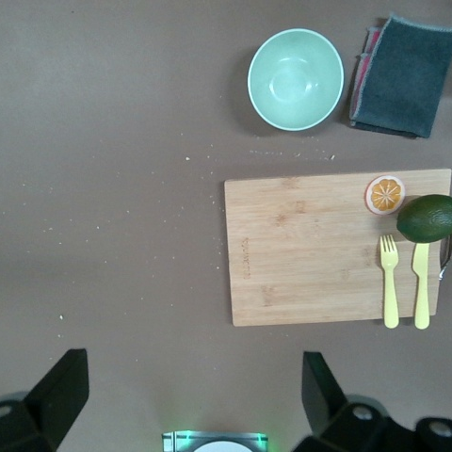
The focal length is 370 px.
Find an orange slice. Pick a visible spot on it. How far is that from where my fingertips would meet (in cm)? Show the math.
Where the fingertips would meet: pixel (198, 360), depth ~ 16.4 cm
Orange slice: pixel (384, 197), depth ~ 52.7 cm
Ahead = object depth - fingertip depth = 52.7 - 16.4 = 36.3 cm
Right of the fingertips ~ 24.6 cm
Down from the fingertips ~ -10.4 cm
Straight-line distance = sqrt(ahead**2 + right**2 + down**2) = sqrt(36.3**2 + 24.6**2 + (-10.4)**2) = 45.1 cm
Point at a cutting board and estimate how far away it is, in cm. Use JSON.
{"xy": [302, 234], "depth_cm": 54.7}
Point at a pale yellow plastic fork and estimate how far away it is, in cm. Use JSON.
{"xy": [388, 247], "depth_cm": 54.3}
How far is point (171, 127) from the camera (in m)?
0.525
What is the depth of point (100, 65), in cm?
50.4
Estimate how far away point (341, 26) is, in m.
0.486
